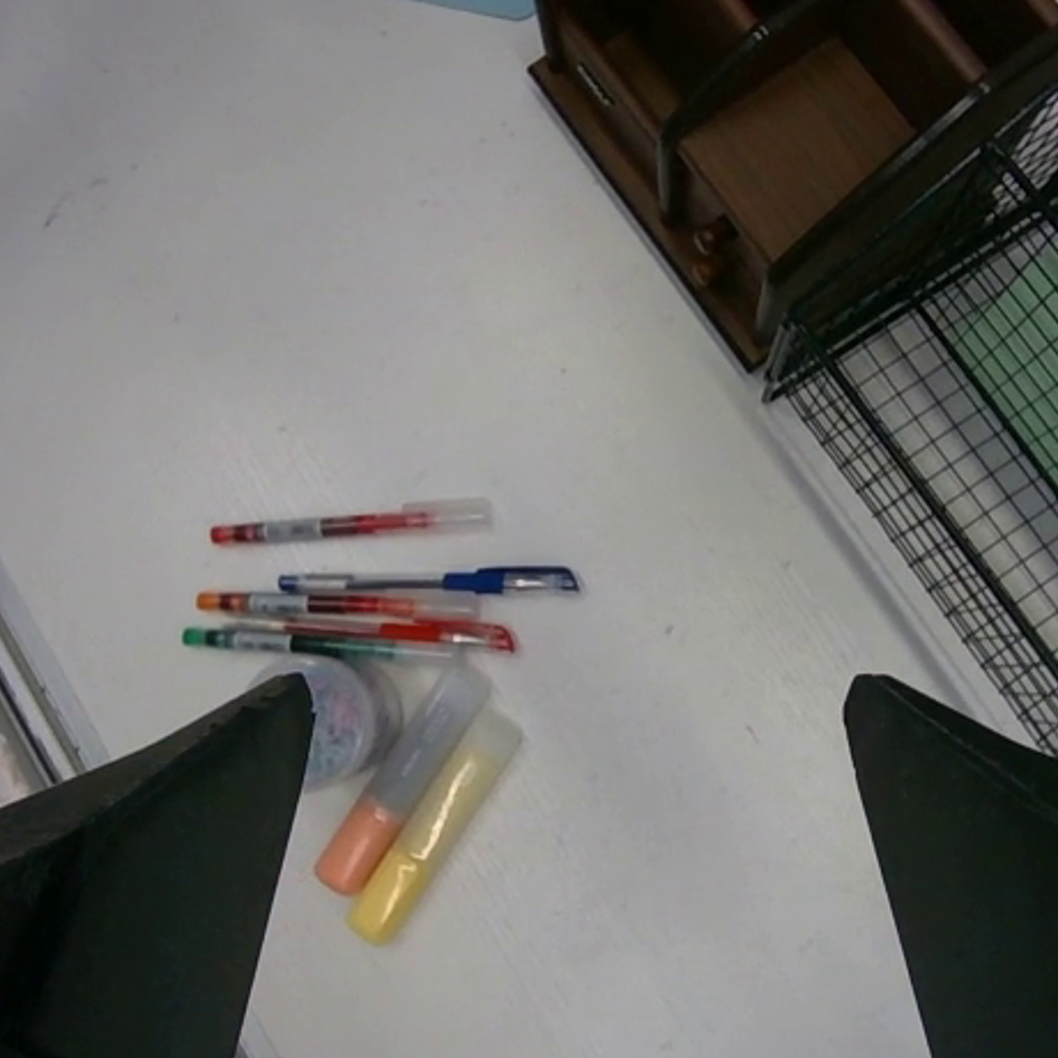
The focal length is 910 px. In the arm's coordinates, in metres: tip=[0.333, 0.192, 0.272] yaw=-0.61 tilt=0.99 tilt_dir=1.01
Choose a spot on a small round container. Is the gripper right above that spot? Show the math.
Small round container: at (336, 714)
Where the gripper would land: (633, 694)
Error right in the image ≈ -0.128 m
Error up in the image ≈ -0.007 m
Image right, in the arm's axes = (cos(yaw), sin(yaw)) = (cos(-0.61), sin(-0.61)) = (0.820, -0.573)
Image up, in the arm's axes = (-sin(yaw), cos(yaw)) = (0.573, 0.820)
Move = error right × image right + error up × image up = -0.128 × (0.820, -0.573) + (-0.007) × (0.573, 0.820) = (-0.109, 0.068) m
Target = tip + move = (0.333, 0.192) + (-0.109, 0.068) = (0.224, 0.260) m
Distance to move = √((-0.109)² + 0.068²) = 0.128 m
Lined up (within 0.02 m)? 0.128 ≥ 0.02, so no
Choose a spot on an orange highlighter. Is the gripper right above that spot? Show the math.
Orange highlighter: at (394, 794)
Where the gripper would land: (633, 694)
Error right in the image ≈ -0.111 m
Error up in the image ≈ -0.045 m
Image right, in the arm's axes = (cos(yaw), sin(yaw)) = (cos(-0.61), sin(-0.61)) = (0.820, -0.573)
Image up, in the arm's axes = (-sin(yaw), cos(yaw)) = (0.573, 0.820)
Move = error right × image right + error up × image up = -0.111 × (0.820, -0.573) + (-0.045) × (0.573, 0.820) = (-0.117, 0.027) m
Target = tip + move = (0.333, 0.192) + (-0.117, 0.027) = (0.216, 0.219) m
Distance to move = √((-0.117)² + 0.027²) = 0.120 m
Lined up (within 0.02 m)? 0.120 ≥ 0.02, so no
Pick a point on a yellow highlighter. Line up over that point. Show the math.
Yellow highlighter: at (445, 817)
Where the gripper would land: (633, 694)
Error right in the image ≈ -0.088 m
Error up in the image ≈ -0.055 m
Image right, in the arm's axes = (cos(yaw), sin(yaw)) = (cos(-0.61), sin(-0.61)) = (0.820, -0.573)
Image up, in the arm's axes = (-sin(yaw), cos(yaw)) = (0.573, 0.820)
Move = error right × image right + error up × image up = -0.088 × (0.820, -0.573) + (-0.055) × (0.573, 0.820) = (-0.104, 0.005) m
Target = tip + move = (0.333, 0.192) + (-0.104, 0.005) = (0.229, 0.197) m
Distance to move = √((-0.104)² + 0.005²) = 0.104 m
Lined up already (within 0.02 m)? 0.104 ≥ 0.02, so no
